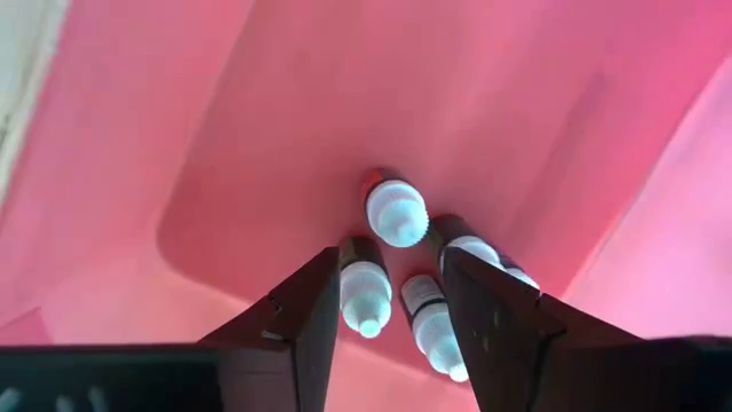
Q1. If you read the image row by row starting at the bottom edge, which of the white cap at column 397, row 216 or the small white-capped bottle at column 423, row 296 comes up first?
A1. the small white-capped bottle

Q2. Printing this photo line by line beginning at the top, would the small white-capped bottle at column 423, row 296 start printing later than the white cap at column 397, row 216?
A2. yes

